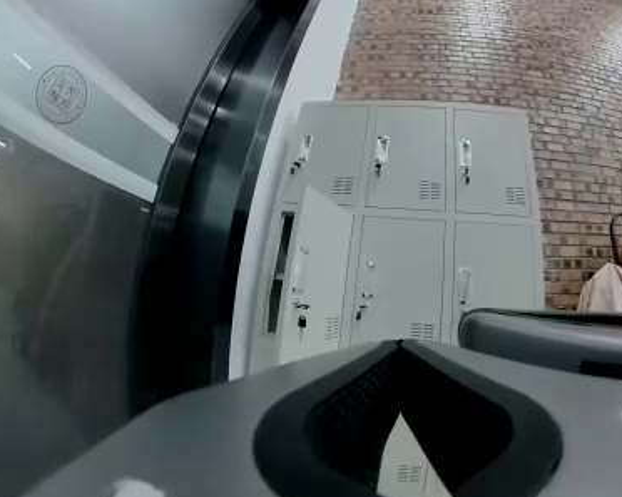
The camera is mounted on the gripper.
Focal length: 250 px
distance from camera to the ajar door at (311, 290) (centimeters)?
approx. 65.1 cm
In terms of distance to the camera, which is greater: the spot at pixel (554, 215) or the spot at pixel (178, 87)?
the spot at pixel (554, 215)
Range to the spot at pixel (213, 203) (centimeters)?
approx. 78.4 cm
